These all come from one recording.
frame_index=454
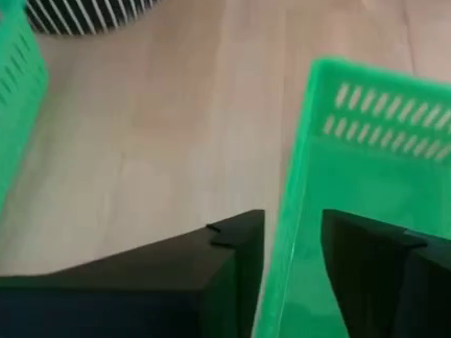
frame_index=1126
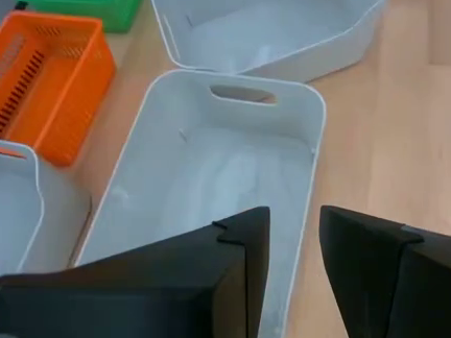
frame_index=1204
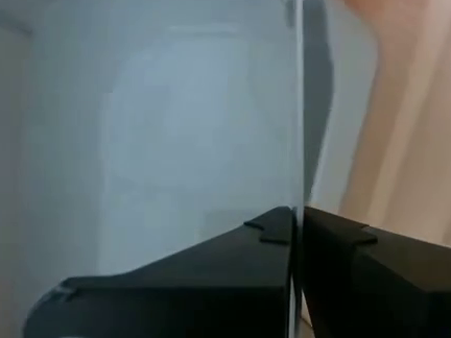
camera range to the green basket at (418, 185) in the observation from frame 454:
17.3 centimetres.
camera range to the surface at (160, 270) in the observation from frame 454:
4.6 centimetres.
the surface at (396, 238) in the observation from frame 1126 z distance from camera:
6.0 centimetres.
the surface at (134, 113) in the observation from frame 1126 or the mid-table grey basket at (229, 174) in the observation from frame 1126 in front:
The mid-table grey basket at (229, 174) in the observation from frame 1126.
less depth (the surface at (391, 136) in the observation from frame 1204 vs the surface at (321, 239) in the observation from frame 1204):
The surface at (321, 239) in the observation from frame 1204.
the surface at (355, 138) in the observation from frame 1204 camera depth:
18.7 centimetres.
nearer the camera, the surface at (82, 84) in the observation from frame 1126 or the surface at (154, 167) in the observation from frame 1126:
The surface at (154, 167) in the observation from frame 1126.
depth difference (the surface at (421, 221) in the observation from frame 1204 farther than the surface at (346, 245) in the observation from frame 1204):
10.6 centimetres.
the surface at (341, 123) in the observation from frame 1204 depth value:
18.8 centimetres.
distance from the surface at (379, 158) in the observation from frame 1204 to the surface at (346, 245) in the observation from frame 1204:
13.5 centimetres.
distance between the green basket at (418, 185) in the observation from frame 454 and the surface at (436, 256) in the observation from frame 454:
14.1 centimetres.
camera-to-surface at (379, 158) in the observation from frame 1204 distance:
18.0 centimetres.
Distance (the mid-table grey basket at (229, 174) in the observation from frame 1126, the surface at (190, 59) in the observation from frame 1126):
15.3 centimetres.
